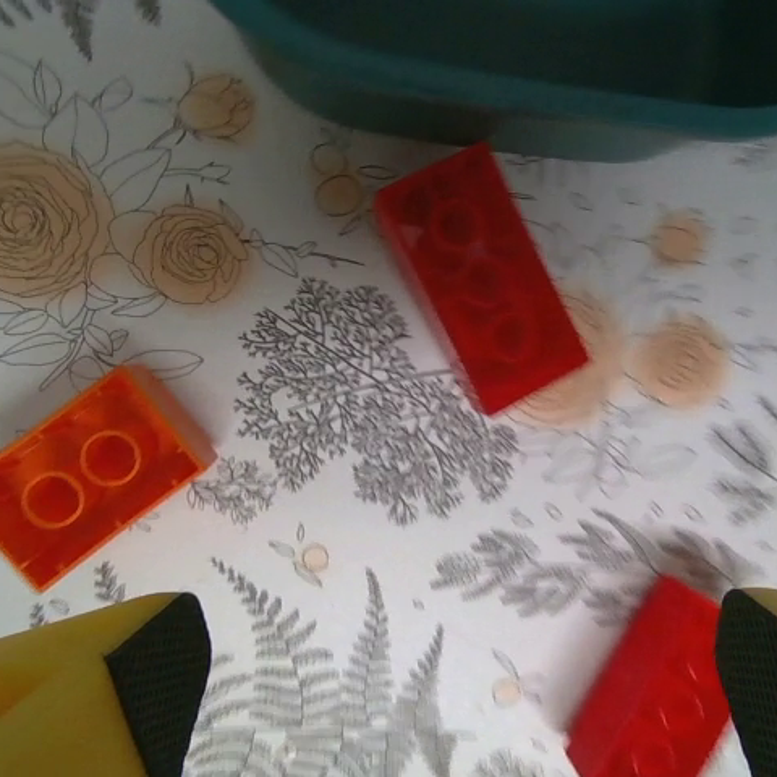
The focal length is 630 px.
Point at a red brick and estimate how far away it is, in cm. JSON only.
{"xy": [479, 275], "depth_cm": 16.2}
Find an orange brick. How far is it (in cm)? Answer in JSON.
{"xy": [76, 473], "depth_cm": 14.6}
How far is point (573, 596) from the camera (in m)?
0.196
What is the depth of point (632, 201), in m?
0.192
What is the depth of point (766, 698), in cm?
8.0
